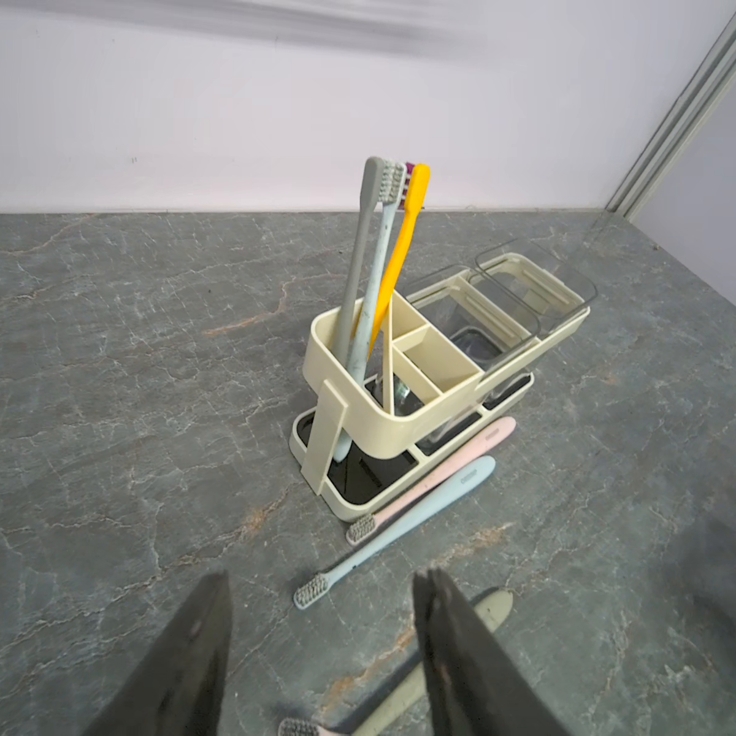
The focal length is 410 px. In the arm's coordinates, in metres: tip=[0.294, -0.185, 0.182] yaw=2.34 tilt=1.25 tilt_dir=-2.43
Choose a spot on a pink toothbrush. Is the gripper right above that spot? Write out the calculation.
Pink toothbrush: pixel (457, 460)
Where the gripper would land: (260, 709)
Gap right in the picture: about 0.138 m
Gap up in the picture: about 0.145 m
Picture right, in the arm's axes = (cos(yaw), sin(yaw)) = (cos(2.34), sin(2.34)) = (-0.696, 0.718)
Picture up, in the arm's axes = (-sin(yaw), cos(yaw)) = (-0.718, -0.696)
Move = gap right * picture right + gap up * picture up = 0.138 * (-0.696, 0.718) + 0.145 * (-0.718, -0.696) = (-0.200, -0.002) m
New position = tip + move = (0.294, -0.185) + (-0.200, -0.002) = (0.094, -0.187) m
Length of the move = sqrt((-0.200)^2 + (-0.002)^2) = 0.200 m
Lined up (within 0.02 m)? 0.200 >= 0.02, so no
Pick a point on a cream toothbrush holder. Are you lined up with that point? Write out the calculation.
Cream toothbrush holder: pixel (422, 384)
Where the gripper would land: (260, 709)
Gap right in the picture: about 0.068 m
Gap up in the picture: about 0.119 m
Picture right, in the arm's axes = (cos(yaw), sin(yaw)) = (cos(2.34), sin(2.34)) = (-0.696, 0.718)
Picture up, in the arm's axes = (-sin(yaw), cos(yaw)) = (-0.718, -0.696)
Move = gap right * picture right + gap up * picture up = 0.068 * (-0.696, 0.718) + 0.119 * (-0.718, -0.696) = (-0.133, -0.034) m
New position = tip + move = (0.294, -0.185) + (-0.133, -0.034) = (0.161, -0.219) m
Length of the move = sqrt((-0.133)^2 + (-0.034)^2) = 0.137 m
Lined up (within 0.02 m)? 0.137 >= 0.02, so no
